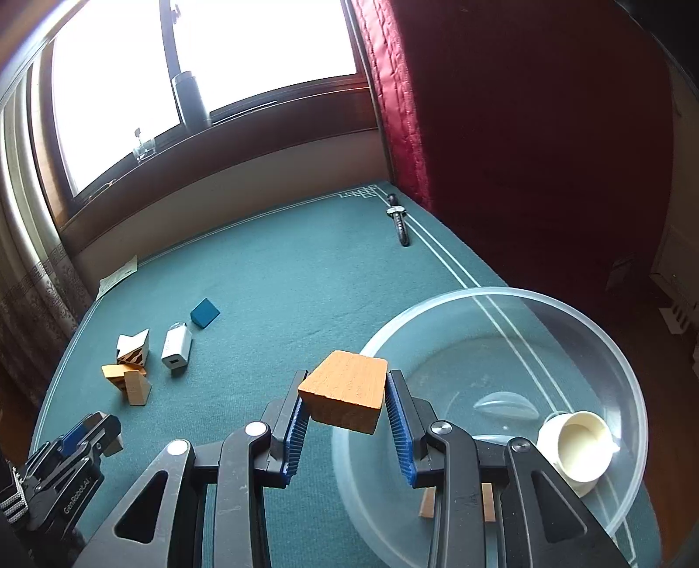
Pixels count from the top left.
(1) In this image, which is closer: pixel x=458, y=428 or pixel x=119, y=317?
Solution: pixel x=458, y=428
(2) Pixel x=347, y=261 closer than 24 in to the lens? True or false?
Solution: true
(3) How far is pixel x=119, y=317 located from pixel x=487, y=493 (inches)?
Solution: about 22.1 in
(4) How far off is pixel x=263, y=300 from pixel x=347, y=261 (inches)?
Solution: about 4.5 in
(5) What's the depth of pixel x=487, y=493 in this frame (inches)?
Solution: about 3.6 in
